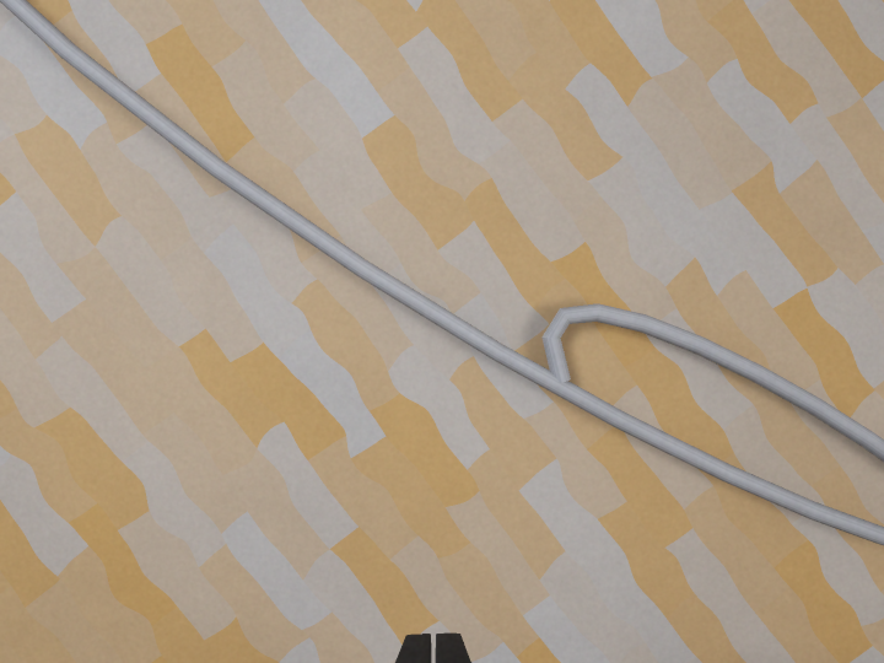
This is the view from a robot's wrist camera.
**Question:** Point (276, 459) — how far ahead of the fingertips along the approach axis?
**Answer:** Around 4.1 inches forward.

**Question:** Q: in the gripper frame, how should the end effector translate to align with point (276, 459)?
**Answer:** 2.2 inches to the left and 0.5 inches up should do it.

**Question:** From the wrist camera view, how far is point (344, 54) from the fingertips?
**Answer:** I'd put it at 7.5 inches.

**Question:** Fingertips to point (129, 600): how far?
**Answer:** Roughly 6.1 inches.

